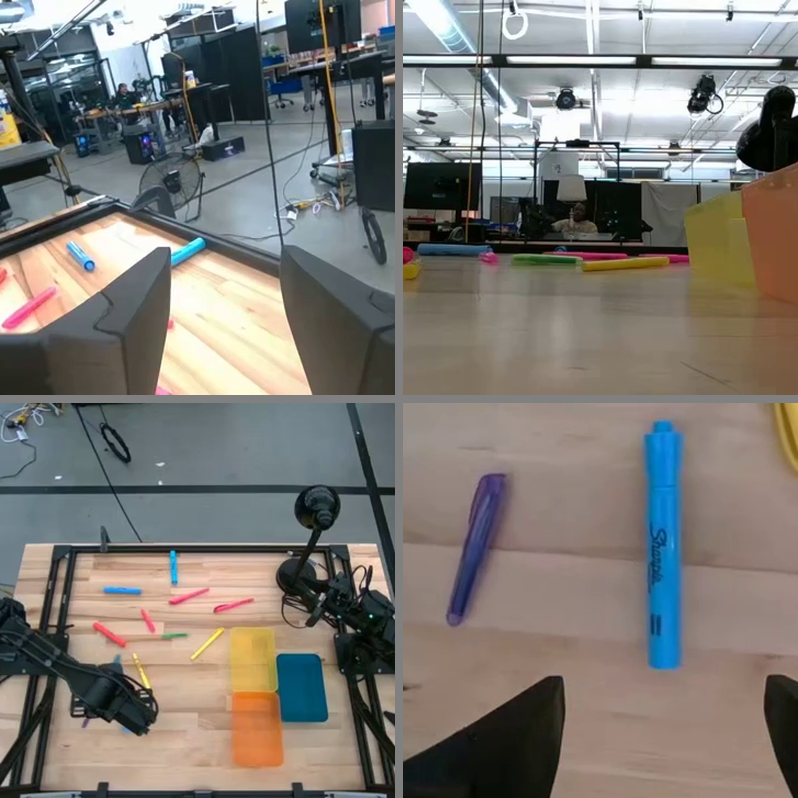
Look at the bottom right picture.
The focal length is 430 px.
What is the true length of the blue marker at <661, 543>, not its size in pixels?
The overall length of the blue marker at <661, 543> works out to 12.2 centimetres.
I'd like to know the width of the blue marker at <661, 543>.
A grasp on the blue marker at <661, 543> requires a jaw opening of about 1.7 centimetres.
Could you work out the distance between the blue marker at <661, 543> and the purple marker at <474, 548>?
The blue marker at <661, 543> and the purple marker at <474, 548> are 9.8 centimetres apart.
